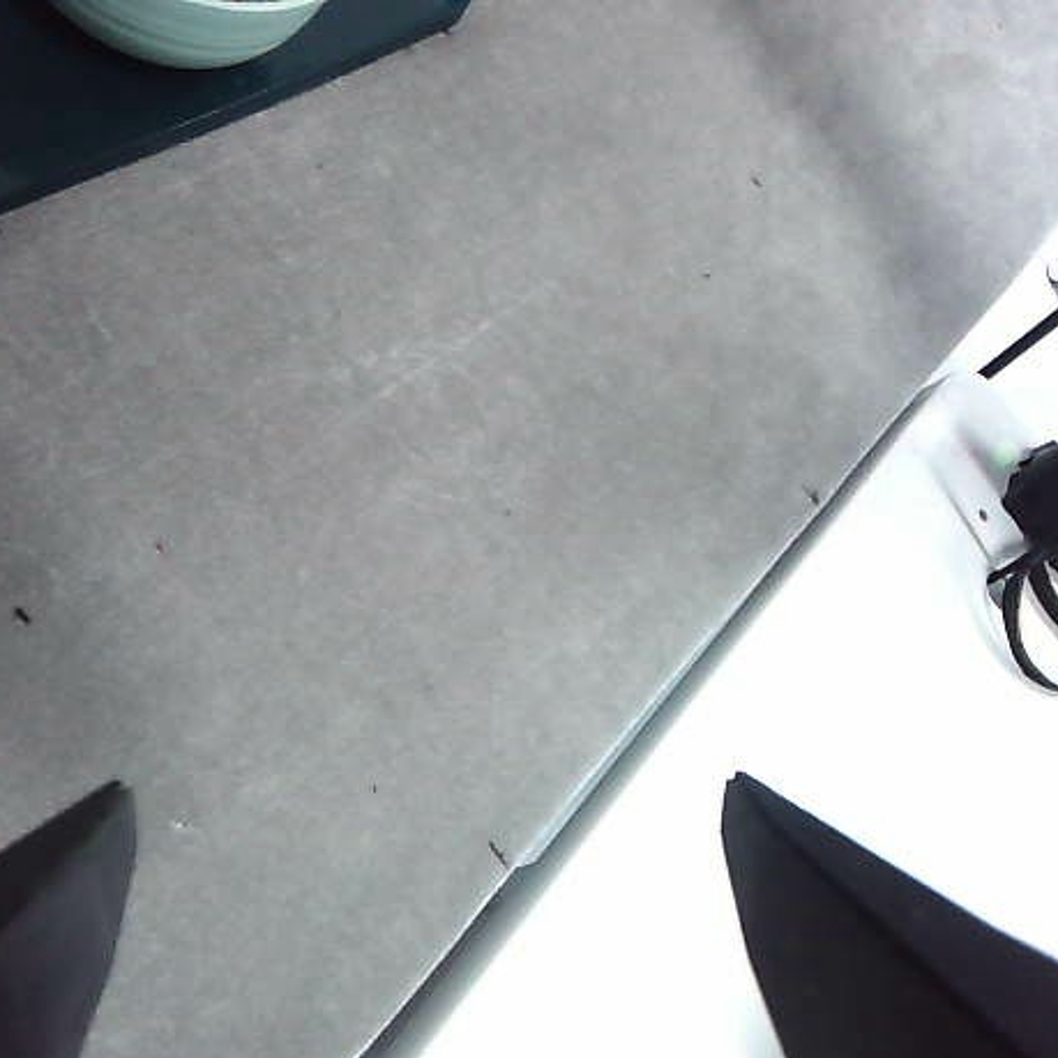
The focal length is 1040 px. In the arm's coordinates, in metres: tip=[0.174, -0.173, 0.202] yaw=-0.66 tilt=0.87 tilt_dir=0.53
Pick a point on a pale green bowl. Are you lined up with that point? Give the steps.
Pale green bowl: pixel (180, 47)
Going straight down, the gripper lands at: (161, 937)
Gap right in the picture ≈ -0.029 m
Gap up in the picture ≈ 0.253 m
Picture right, in the arm's axes = (cos(yaw), sin(yaw)) = (cos(-0.66), sin(-0.66)) = (0.790, -0.613)
Picture up, in the arm's axes = (-sin(yaw), cos(yaw)) = (0.613, 0.790)
Move = gap right · picture right + gap up · picture up = -0.029 · (0.790, -0.613) + 0.253 · (0.613, 0.790) = (0.132, 0.218) m
Goal = tip + move = (0.174, -0.173) + (0.132, 0.218) = (0.306, 0.045) m
Distance to move = √(0.132² + 0.218²) = 0.255 m
Lined up (within 0.02 m)? 0.255 ≥ 0.02, so no
